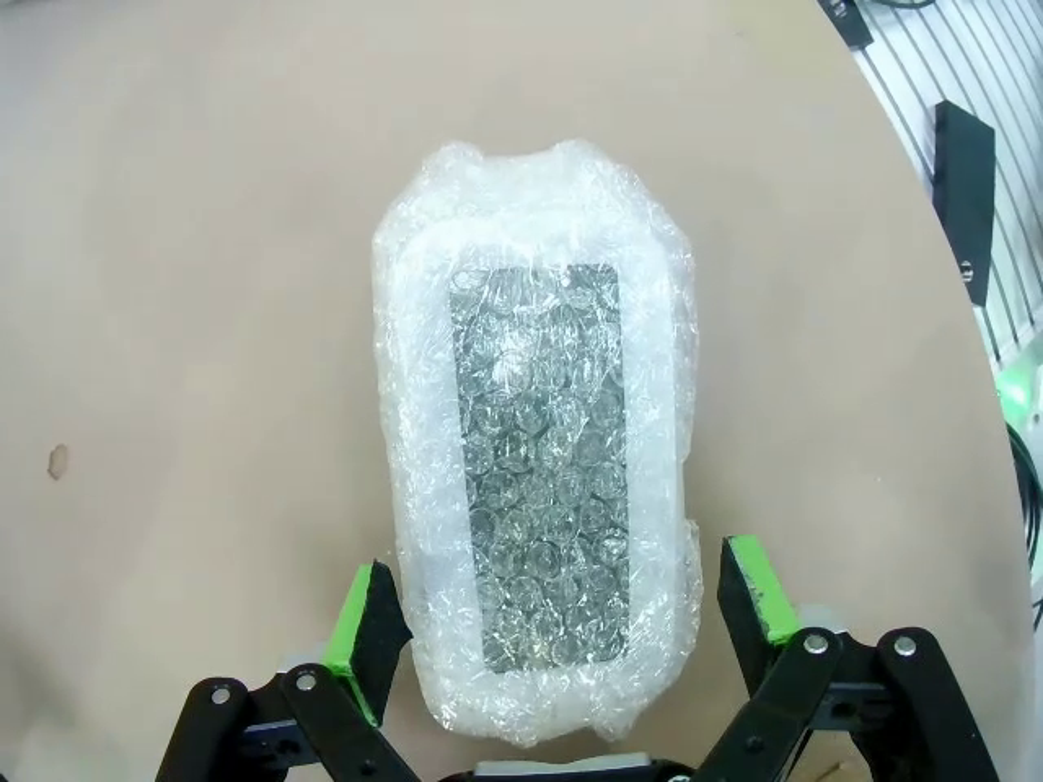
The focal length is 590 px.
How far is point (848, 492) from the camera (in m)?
0.21
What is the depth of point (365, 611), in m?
0.12
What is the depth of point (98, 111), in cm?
16.3
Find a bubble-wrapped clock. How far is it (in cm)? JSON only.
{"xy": [533, 277], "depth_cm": 13.8}
